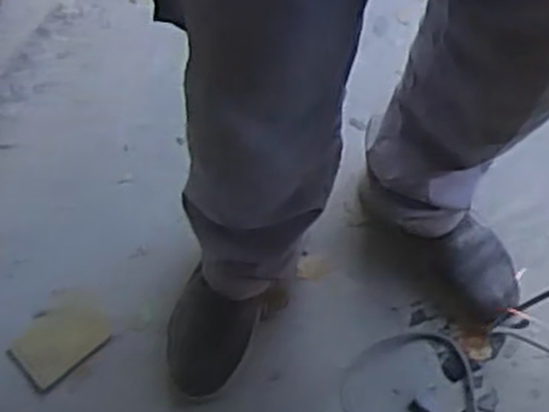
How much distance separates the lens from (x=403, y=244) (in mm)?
1091

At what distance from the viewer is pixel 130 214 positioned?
118.2 cm

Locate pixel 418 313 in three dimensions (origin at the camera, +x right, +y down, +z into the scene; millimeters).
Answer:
(178, 132, 1081)

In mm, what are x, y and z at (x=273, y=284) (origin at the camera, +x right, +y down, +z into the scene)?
(1, 95, 1087)

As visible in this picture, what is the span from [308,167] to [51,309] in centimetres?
43.6

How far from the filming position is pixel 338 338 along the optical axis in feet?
3.541

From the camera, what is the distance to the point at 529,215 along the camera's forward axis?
3.648 feet

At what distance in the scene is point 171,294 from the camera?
113.5cm

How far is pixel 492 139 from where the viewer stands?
813mm

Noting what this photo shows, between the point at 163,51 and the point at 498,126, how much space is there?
590 mm

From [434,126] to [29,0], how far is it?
2.048 feet

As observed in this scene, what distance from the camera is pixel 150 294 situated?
3.742 feet

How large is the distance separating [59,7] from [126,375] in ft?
1.731

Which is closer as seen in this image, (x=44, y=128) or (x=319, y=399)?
(x=319, y=399)

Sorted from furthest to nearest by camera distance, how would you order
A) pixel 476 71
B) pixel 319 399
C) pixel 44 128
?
pixel 44 128 → pixel 319 399 → pixel 476 71

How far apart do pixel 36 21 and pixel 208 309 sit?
0.491 m

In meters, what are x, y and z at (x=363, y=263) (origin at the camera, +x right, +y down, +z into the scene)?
(0.114, 0.073, 1.110)

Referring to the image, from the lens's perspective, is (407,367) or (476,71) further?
(407,367)

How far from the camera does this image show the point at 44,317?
3.707ft

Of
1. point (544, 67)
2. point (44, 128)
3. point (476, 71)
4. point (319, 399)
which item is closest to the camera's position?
point (544, 67)

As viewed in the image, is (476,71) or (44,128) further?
(44,128)

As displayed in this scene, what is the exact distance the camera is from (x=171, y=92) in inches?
48.95

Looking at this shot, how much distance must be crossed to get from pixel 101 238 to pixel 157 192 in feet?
0.300
